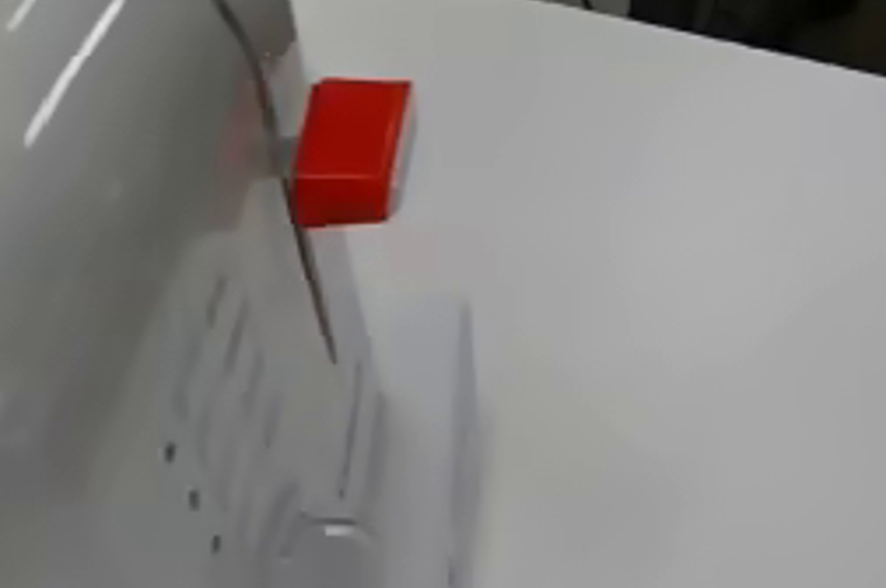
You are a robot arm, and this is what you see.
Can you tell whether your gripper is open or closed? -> No, I can't tell, because no gripper fingers can be clearly made out in this view.
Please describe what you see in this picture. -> A red, box-shaped object sits at the edge of a glossy pale appliance-like item with a thin dark curved line along it, next to a plain, light-coloured surface.
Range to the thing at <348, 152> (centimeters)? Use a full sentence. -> The thing at <348, 152> appears at a camera distance of 20.5 cm.
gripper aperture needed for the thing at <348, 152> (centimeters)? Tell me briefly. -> For the thing at <348, 152>, the width is 2.2 cm.
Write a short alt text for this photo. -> Red block-like object beside a glossy pale device
